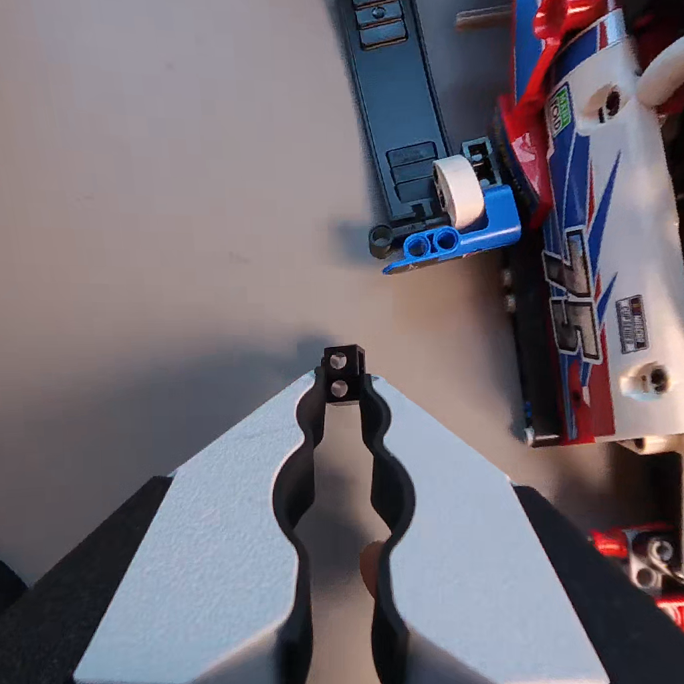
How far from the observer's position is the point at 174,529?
0.08 metres

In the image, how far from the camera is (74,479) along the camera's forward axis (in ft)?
0.53

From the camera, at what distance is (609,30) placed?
135 millimetres

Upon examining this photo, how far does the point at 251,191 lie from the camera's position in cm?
18.1

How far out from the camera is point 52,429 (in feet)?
0.54

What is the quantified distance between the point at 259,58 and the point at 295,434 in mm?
139

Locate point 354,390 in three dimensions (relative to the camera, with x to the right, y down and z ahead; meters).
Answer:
(0.003, 0.015, 0.145)

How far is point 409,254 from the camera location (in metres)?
0.15

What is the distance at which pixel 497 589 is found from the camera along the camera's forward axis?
0.07 meters

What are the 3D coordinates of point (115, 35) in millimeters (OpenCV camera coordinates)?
(-74, -96, 196)

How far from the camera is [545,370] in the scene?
156 mm

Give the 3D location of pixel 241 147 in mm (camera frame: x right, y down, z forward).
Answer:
(-32, -59, 185)

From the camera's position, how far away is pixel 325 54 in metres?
0.19
